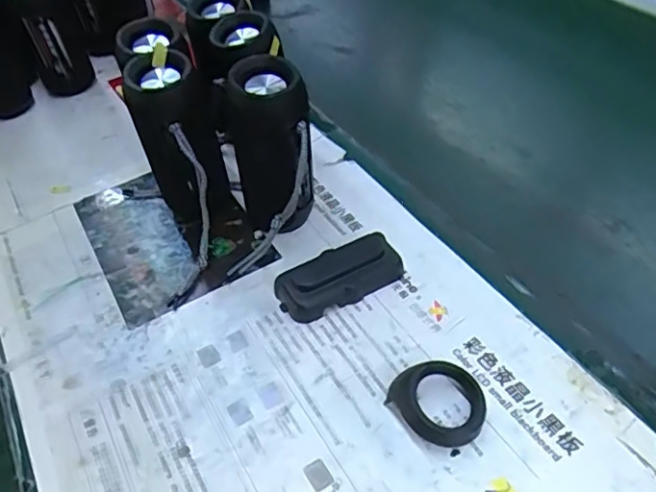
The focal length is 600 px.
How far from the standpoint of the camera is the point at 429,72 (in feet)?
3.484

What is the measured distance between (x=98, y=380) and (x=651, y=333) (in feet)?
1.429

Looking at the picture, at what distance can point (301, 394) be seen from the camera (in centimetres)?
44.5

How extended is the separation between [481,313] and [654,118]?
0.812 metres

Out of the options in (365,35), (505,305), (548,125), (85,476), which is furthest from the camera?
(548,125)

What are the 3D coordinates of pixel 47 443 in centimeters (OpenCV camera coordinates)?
(-20.7, 14.6, 44.2)

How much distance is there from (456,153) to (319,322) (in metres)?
0.264

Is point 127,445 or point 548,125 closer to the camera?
point 127,445

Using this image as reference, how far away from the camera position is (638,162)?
1.120m

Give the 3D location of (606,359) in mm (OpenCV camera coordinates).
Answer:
(204, 83, 438)

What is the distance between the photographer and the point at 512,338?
0.461 m

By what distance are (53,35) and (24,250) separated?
0.935ft

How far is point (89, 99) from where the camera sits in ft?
2.561

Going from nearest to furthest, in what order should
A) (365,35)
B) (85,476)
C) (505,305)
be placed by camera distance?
(85,476), (505,305), (365,35)

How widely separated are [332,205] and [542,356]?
0.246 metres

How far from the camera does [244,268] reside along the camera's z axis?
21.15 inches

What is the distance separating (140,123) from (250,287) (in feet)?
0.577

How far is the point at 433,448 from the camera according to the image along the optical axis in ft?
1.318

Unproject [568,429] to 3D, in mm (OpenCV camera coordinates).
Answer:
(163, 124, 404)

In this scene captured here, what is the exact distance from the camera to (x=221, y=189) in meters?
0.587

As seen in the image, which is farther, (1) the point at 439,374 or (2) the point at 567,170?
(2) the point at 567,170

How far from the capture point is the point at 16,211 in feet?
2.076

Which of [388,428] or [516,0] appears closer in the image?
[388,428]
